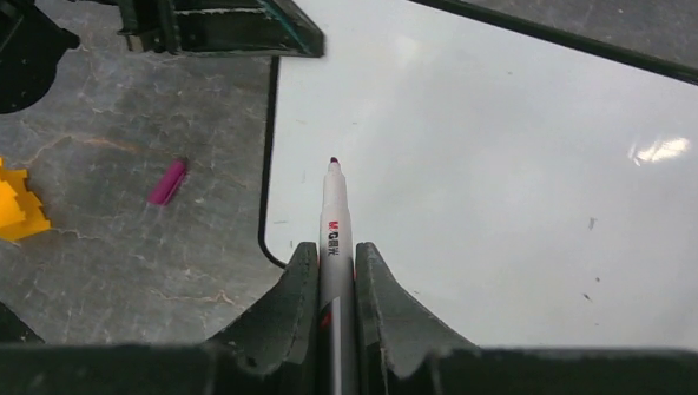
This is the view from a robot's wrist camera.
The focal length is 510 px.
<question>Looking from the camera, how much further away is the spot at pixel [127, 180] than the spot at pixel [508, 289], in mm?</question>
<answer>134 millimetres</answer>
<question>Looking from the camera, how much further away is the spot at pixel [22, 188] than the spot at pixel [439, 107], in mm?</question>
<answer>179 millimetres</answer>
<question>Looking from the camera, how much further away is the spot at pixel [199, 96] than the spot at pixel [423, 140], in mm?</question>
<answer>178 millimetres</answer>
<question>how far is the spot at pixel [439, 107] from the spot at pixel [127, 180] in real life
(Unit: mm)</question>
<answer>296 millimetres</answer>
